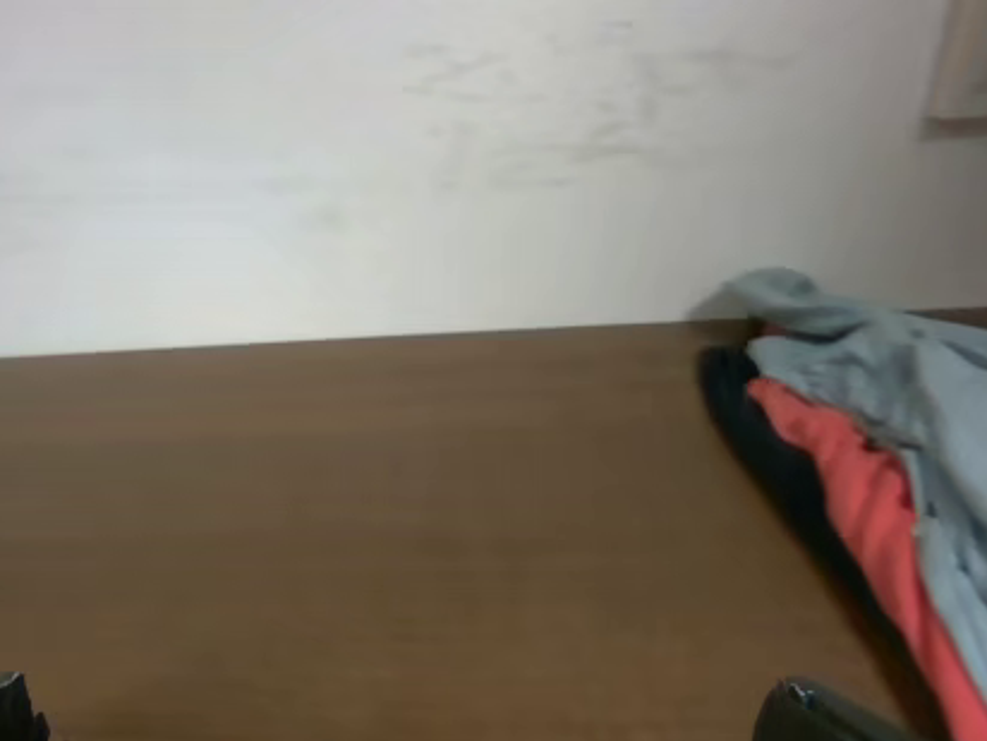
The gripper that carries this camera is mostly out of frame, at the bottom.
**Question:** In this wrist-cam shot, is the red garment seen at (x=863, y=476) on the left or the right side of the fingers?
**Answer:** Confirmed: right.

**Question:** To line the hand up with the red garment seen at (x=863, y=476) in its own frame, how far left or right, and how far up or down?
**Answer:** Go 21.3 centimeters right and 9.5 centimeters down.

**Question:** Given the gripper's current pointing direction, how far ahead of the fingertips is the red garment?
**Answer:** 24.3 centimeters forward.

